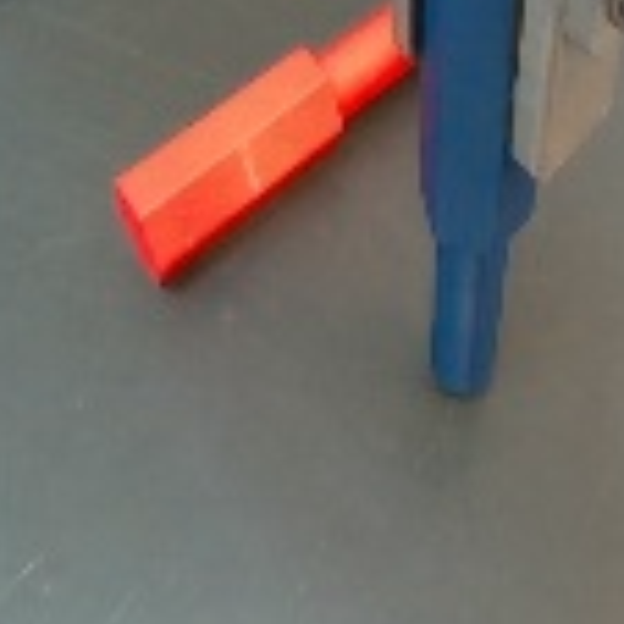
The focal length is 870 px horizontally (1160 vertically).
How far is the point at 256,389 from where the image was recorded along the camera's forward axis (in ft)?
0.68

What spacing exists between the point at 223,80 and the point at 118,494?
99mm

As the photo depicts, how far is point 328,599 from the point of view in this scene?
0.18 meters

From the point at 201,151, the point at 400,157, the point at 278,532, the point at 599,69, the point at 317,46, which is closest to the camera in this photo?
the point at 599,69

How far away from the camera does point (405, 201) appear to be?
22.7 centimetres

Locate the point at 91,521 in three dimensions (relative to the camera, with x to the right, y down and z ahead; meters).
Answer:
(-0.046, 0.033, 0.196)

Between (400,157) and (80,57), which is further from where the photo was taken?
(80,57)

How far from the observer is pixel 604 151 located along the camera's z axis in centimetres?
22.8

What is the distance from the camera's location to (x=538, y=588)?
0.18 meters

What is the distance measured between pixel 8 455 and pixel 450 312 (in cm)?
10.1

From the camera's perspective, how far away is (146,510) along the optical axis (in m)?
0.20

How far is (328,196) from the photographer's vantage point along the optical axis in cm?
23.1

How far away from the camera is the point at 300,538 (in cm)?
18.9

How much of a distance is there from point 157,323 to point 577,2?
5.13 inches

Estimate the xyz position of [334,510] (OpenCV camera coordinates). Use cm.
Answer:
(0.5, 3.2, 19.1)

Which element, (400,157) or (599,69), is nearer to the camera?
(599,69)

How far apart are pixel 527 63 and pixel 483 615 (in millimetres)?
89
